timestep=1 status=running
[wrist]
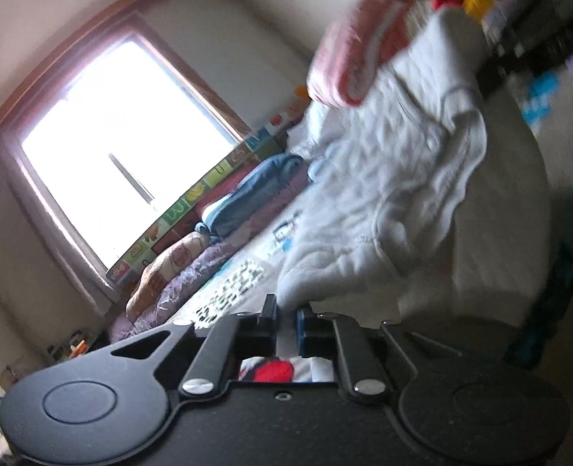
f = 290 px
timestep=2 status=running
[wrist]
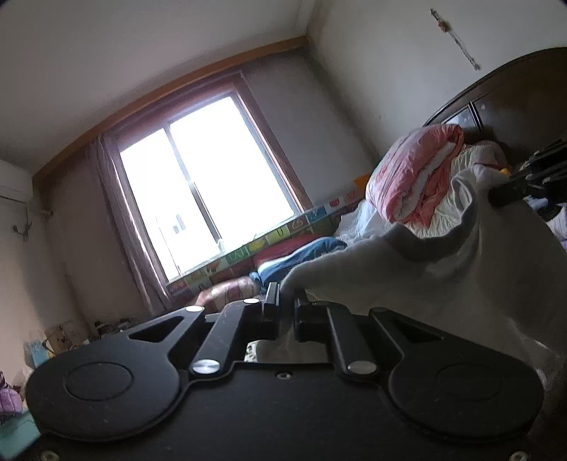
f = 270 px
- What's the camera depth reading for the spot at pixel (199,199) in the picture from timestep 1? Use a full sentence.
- Looking through the camera, the spot at pixel (199,199) in the picture from timestep 1 is about 1.63 m away.
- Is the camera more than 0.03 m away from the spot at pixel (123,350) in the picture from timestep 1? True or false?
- True.
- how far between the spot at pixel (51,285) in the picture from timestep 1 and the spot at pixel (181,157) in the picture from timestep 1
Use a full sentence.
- distance from the spot at pixel (51,285) in the picture from timestep 1 to the spot at pixel (181,157) in the picture from timestep 1 is roughly 1.18 m
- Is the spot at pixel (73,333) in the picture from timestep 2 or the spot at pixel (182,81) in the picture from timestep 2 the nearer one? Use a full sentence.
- In the comparison between the spot at pixel (73,333) in the picture from timestep 2 and the spot at pixel (182,81) in the picture from timestep 2, the closer to the camera is the spot at pixel (73,333) in the picture from timestep 2.
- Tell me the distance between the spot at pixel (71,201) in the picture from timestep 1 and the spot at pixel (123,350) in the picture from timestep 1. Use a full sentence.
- In the real scene, the spot at pixel (71,201) in the picture from timestep 1 and the spot at pixel (123,350) in the picture from timestep 1 are separated by 1.96 m, point to point.
